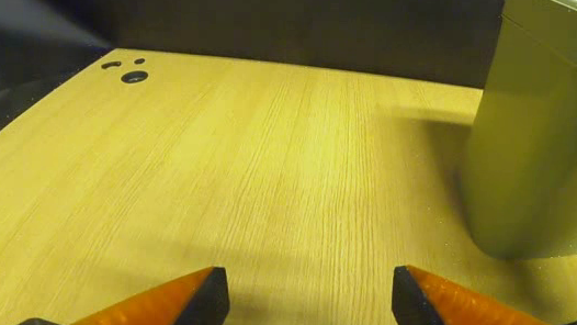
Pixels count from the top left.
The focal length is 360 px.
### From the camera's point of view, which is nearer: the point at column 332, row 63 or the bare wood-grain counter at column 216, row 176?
The bare wood-grain counter at column 216, row 176.

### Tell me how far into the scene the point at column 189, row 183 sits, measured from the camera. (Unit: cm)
41.6 cm.

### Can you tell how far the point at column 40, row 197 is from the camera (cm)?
36.2 cm.

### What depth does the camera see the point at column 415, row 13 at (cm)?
52.6 cm.

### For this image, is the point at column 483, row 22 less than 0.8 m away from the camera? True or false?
True.

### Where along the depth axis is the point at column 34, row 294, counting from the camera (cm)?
25.7 cm.

